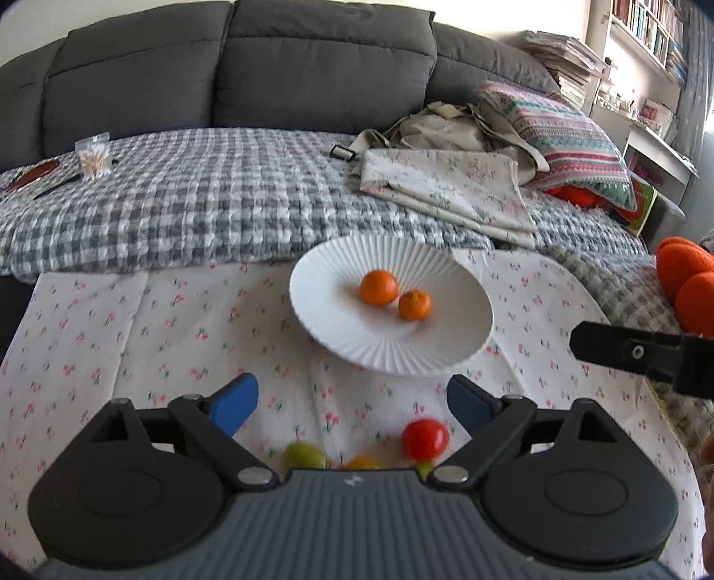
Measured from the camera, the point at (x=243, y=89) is 69.5 centimeters away.
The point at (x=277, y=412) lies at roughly 25.9 centimeters from the camera.
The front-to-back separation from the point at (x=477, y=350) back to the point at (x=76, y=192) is 9.3 centimeters.
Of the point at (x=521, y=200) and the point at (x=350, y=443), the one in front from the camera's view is the point at (x=350, y=443).
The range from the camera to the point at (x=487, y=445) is 6.9 centimeters.
